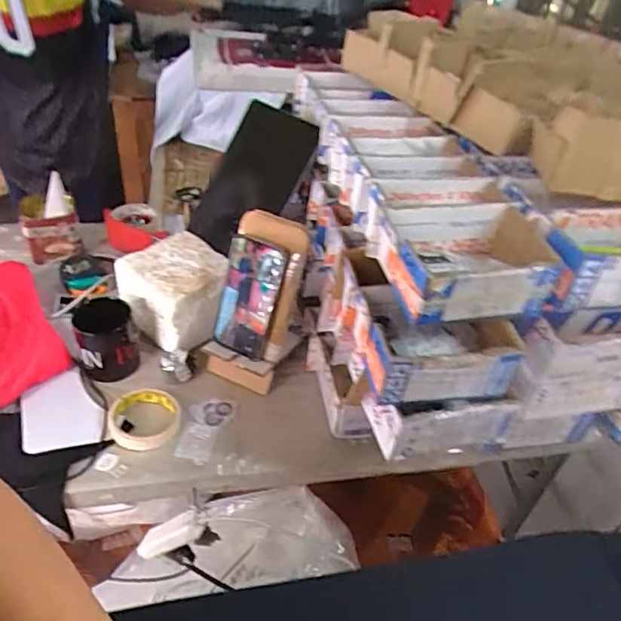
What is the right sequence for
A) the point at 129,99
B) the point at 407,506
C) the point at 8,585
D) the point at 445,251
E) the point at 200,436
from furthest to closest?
the point at 129,99, the point at 407,506, the point at 200,436, the point at 445,251, the point at 8,585

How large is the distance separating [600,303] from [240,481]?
0.487 meters

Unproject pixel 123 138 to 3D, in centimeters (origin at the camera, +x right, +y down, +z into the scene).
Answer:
(-78.3, -72.3, 230.2)

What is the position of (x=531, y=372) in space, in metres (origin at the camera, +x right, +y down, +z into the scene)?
(0.255, 0.072, 0.632)

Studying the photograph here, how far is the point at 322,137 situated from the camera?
861mm

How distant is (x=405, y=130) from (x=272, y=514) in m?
0.770

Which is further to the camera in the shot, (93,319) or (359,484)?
(359,484)

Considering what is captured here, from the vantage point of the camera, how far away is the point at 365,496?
5.326 ft

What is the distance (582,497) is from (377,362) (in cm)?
73.5

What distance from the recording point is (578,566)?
47.3 cm

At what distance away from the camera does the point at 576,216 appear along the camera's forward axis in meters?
0.638

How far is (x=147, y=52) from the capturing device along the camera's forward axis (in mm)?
2286

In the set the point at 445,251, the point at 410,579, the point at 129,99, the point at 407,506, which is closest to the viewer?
the point at 410,579

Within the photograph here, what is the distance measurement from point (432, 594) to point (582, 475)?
0.747 m

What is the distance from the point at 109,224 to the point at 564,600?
942 millimetres

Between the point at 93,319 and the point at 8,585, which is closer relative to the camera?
the point at 8,585

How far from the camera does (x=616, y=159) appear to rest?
0.615 meters

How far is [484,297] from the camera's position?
0.557 m

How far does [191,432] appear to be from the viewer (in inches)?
29.44

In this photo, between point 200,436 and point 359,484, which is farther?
point 359,484

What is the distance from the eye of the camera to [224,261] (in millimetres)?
842

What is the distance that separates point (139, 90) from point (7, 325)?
1.695m

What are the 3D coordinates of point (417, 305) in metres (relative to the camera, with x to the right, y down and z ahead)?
(0.108, -0.005, 0.552)
